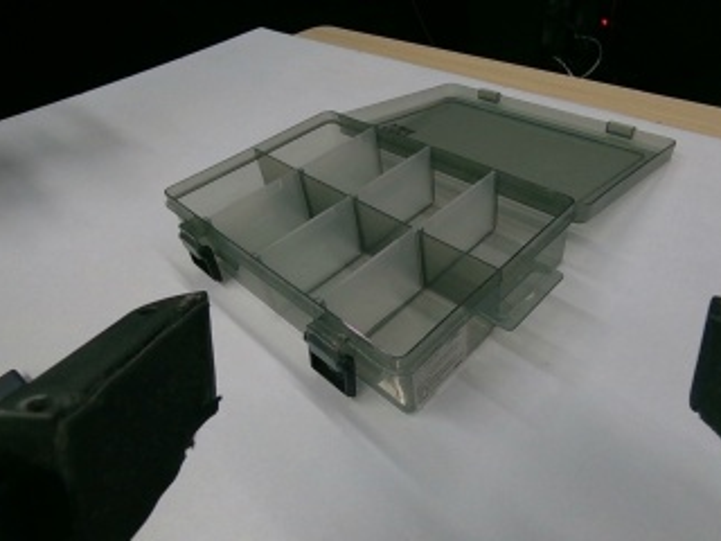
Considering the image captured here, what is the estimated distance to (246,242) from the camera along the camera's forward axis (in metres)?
0.290

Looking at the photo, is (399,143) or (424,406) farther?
(399,143)

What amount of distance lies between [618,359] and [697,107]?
0.990 ft

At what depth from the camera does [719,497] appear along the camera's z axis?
16.1 centimetres

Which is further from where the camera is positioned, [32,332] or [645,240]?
[32,332]

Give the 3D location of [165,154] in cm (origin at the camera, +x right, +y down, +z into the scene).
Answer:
(-16.7, -10.0, 43.7)

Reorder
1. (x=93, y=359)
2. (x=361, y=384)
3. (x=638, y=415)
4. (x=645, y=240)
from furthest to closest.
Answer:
(x=645, y=240), (x=361, y=384), (x=638, y=415), (x=93, y=359)

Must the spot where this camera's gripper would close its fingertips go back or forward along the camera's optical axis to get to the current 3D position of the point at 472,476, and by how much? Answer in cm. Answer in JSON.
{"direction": "forward", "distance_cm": 7.3}

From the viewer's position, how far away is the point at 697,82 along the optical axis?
1172 millimetres

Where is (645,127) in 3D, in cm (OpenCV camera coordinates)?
(21.4, -10.8, 35.0)

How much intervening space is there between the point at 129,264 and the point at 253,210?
9.9 cm

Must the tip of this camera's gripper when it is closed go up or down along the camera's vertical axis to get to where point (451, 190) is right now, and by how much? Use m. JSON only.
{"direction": "up", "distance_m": 0.056}

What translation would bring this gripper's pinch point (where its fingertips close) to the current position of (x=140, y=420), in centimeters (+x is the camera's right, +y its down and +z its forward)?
(-4.8, 1.4, -4.2)

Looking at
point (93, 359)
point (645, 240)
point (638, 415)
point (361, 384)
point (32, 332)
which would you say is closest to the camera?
point (93, 359)

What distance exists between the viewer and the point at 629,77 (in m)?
1.284

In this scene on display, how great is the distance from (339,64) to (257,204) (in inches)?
12.58

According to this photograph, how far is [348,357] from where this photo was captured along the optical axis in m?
0.205

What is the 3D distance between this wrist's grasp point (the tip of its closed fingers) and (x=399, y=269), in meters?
0.129

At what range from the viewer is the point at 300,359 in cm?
24.1

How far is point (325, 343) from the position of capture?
20.6cm

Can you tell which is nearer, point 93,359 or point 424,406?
point 93,359

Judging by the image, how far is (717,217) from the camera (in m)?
0.266

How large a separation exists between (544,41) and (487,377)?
1400 mm

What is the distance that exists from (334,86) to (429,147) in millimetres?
243

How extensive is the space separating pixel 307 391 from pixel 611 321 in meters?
0.148

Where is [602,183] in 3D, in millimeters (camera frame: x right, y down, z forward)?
(155, -56, 301)

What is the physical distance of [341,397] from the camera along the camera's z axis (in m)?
0.221
